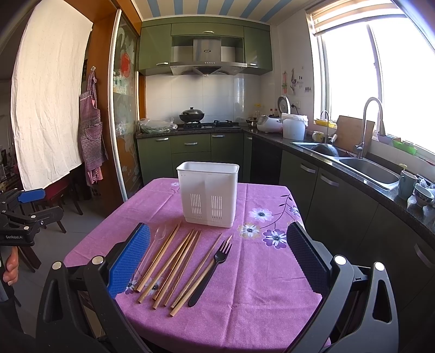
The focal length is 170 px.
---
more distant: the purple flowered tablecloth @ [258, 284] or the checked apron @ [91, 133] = The checked apron.
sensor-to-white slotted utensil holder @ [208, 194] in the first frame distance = 0.39 metres.
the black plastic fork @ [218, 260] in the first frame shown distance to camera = 0.32 metres.
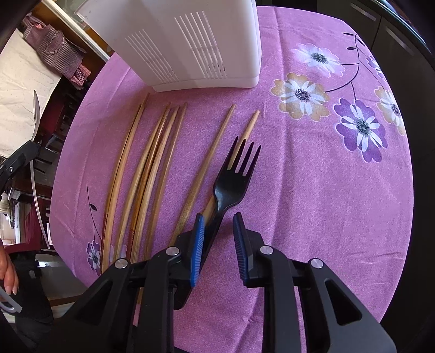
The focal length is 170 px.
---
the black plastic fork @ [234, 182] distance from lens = 0.13 metres.
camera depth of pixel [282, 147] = 0.13 metres.
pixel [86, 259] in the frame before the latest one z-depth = 0.28 metres.
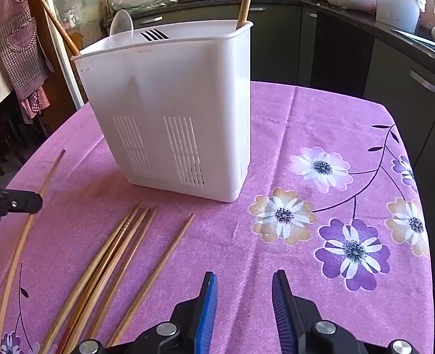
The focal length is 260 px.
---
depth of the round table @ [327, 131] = 0.32 metres.
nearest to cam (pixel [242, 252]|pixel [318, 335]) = Pixel [318, 335].
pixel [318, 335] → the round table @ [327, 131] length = 0.31 metres.
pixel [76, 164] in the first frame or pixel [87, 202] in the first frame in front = Pixel [76, 164] in the first frame.
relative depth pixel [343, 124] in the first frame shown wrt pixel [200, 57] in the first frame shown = -0.69 metres.
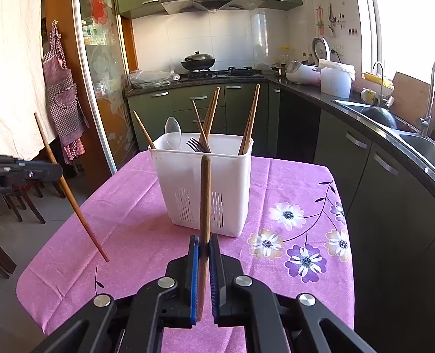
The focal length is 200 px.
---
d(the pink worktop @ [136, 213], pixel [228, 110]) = 1.58 metres.
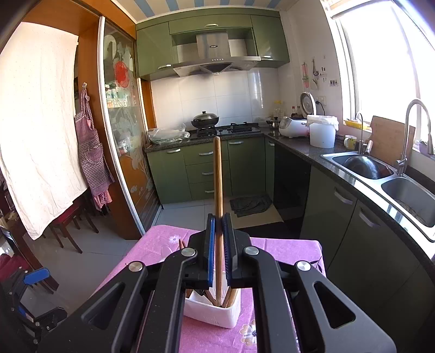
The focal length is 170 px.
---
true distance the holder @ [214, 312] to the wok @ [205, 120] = 1.76 metres.
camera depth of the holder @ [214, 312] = 0.19 metres.
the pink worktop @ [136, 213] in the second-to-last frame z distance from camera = 0.39 metres.
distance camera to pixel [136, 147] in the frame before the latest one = 1.92 metres.
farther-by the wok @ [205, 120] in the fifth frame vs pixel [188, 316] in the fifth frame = 1.47 metres.
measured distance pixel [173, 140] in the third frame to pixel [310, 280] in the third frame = 0.16 metres.
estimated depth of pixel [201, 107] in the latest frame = 2.03 metres.
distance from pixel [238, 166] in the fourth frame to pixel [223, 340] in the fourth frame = 0.22 metres.
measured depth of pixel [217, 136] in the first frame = 1.91 metres.
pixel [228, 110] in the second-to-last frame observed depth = 1.79 metres.
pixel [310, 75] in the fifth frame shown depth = 1.29 metres.
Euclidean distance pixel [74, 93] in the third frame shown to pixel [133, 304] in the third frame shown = 1.30 metres.
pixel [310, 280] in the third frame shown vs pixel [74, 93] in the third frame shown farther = Pixel [74, 93] in the third frame shown.
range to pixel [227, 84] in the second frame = 0.15 metres.
